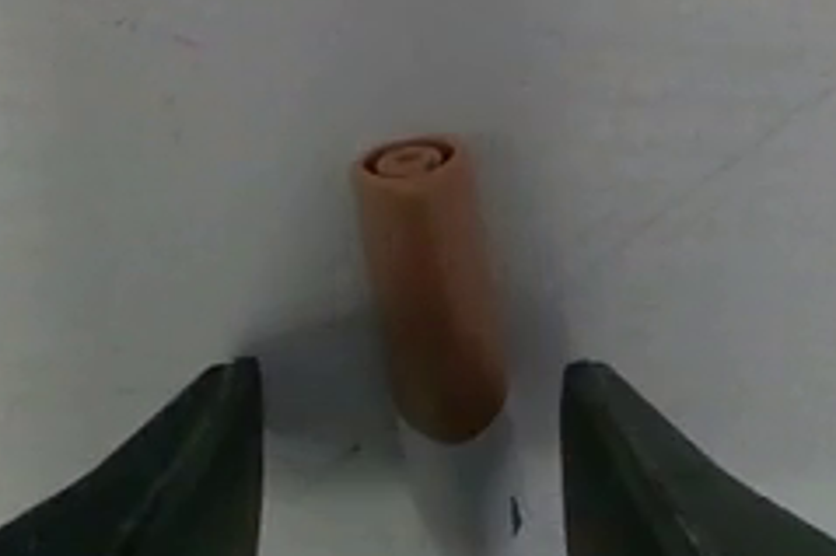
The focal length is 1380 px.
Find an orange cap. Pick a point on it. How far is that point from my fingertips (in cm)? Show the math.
Where the fingertips would meet: pixel (406, 320), depth: about 14.9 cm
Orange cap: pixel (428, 253), depth: about 14.3 cm
Ahead = object depth - fingertip depth = 14.3 - 14.9 = -0.6 cm
Right of the fingertips: about 0.2 cm
Down from the fingertips: about -0.8 cm
Straight-line distance = sqrt(ahead^2 + right^2 + down^2) = sqrt((-0.6)^2 + 0.2^2 + (-0.8)^2) = 1.0 cm
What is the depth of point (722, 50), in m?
0.14
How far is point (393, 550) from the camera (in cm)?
16.4
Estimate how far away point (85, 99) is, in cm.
14.0
